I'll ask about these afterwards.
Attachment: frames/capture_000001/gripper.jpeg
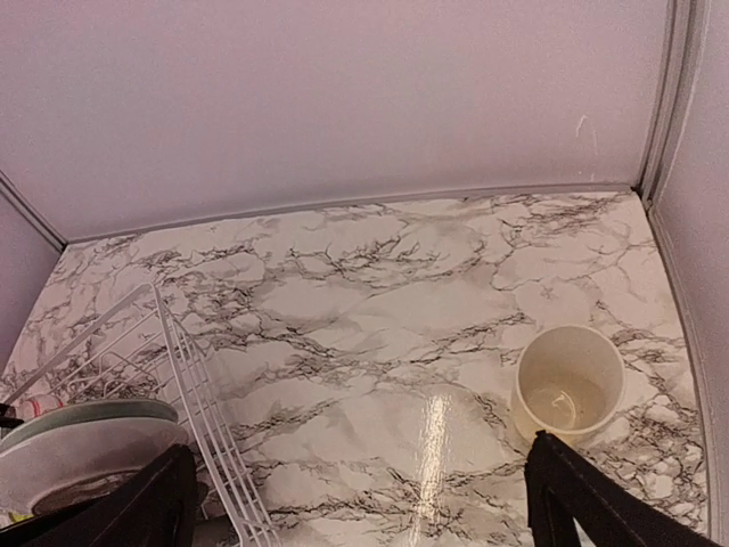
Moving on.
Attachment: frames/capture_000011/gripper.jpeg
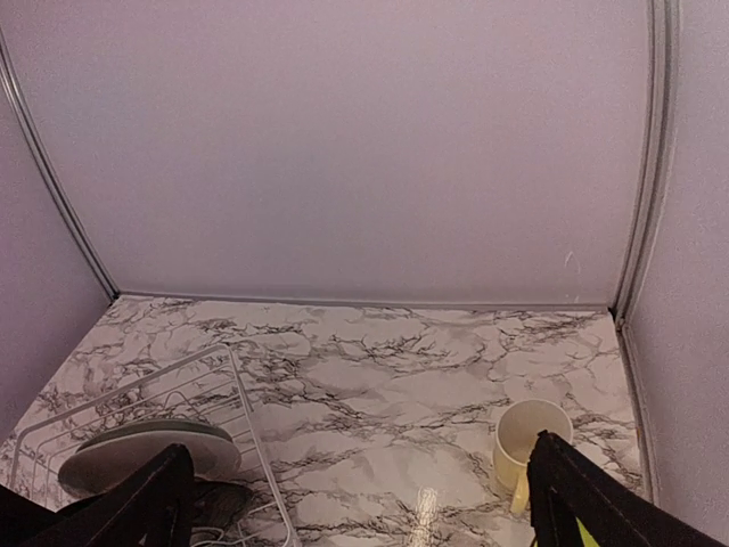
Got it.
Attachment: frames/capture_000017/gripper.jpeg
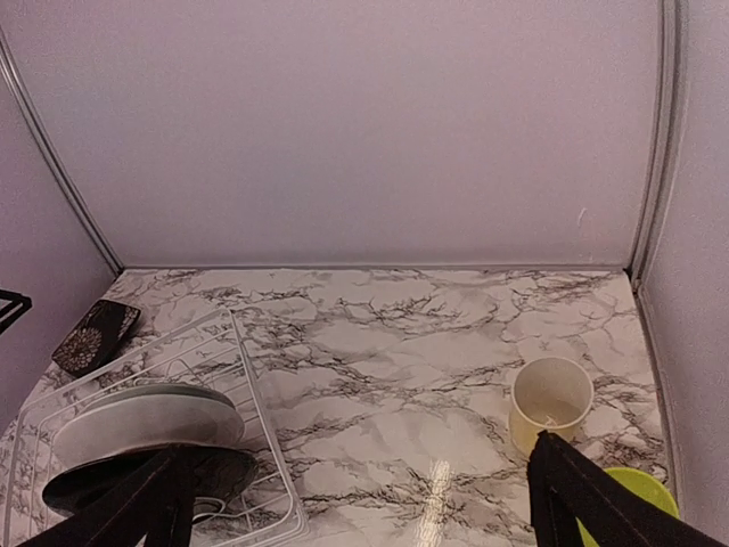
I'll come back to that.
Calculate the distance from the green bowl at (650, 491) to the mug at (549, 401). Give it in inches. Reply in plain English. roughly 6.1 inches
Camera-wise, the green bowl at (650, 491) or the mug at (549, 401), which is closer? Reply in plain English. The green bowl is closest.
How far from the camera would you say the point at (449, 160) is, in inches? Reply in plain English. It's about 21.0 inches away.
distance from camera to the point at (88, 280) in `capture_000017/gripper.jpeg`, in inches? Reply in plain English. The depth is 34.6 inches.
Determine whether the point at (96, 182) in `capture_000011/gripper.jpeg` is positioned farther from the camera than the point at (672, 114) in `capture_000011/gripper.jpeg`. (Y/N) Y
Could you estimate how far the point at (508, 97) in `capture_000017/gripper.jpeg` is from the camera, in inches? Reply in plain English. The depth is 17.6 inches.
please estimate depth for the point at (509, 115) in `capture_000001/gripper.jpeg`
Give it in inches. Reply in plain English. About 16.2 inches.
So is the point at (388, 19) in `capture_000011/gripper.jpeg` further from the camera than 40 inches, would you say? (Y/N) N
